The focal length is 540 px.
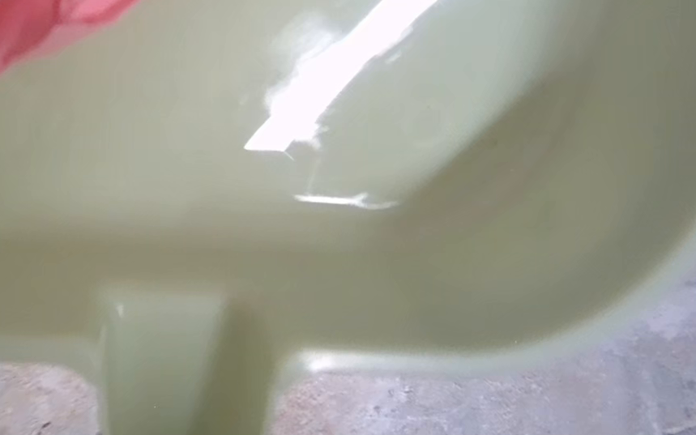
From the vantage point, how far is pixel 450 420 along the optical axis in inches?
9.89

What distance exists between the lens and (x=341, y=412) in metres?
0.244

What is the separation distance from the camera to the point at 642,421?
0.261 m

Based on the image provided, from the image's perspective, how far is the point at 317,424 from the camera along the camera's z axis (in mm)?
244

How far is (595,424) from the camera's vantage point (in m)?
0.259

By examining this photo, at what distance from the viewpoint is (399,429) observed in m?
0.249

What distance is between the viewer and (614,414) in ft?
0.850
